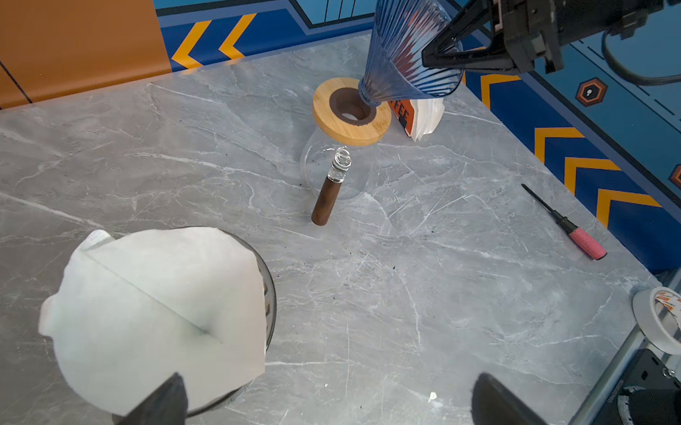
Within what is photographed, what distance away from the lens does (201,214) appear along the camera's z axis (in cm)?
38.6

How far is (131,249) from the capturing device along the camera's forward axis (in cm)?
16.5

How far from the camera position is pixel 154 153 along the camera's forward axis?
1.358ft

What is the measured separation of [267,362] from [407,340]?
172 millimetres

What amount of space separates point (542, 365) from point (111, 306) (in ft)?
1.58

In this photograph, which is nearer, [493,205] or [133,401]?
[133,401]

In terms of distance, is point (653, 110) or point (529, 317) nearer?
point (529, 317)

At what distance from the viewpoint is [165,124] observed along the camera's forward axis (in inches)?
17.36

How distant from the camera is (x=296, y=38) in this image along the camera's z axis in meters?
0.63

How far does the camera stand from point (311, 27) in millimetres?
630

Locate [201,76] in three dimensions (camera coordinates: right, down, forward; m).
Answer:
(-0.239, -0.216, 0.505)

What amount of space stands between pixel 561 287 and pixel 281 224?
438 millimetres

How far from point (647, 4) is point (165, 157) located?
496 mm

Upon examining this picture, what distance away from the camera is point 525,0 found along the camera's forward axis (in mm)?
208

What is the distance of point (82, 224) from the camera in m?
0.35

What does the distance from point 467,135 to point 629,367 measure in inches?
16.41

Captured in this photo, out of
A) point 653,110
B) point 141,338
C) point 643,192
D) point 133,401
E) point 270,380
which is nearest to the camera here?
point 133,401

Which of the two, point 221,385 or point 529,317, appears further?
point 529,317

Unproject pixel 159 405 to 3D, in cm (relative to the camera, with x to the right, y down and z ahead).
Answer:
(-4.8, 4.7, 7.5)

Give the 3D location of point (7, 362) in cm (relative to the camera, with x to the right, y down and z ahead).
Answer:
(-32.2, 13.6, 27.0)

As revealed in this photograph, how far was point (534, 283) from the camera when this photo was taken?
1.495ft

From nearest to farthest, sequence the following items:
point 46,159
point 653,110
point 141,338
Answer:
1. point 141,338
2. point 46,159
3. point 653,110

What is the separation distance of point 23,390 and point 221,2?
54.2cm
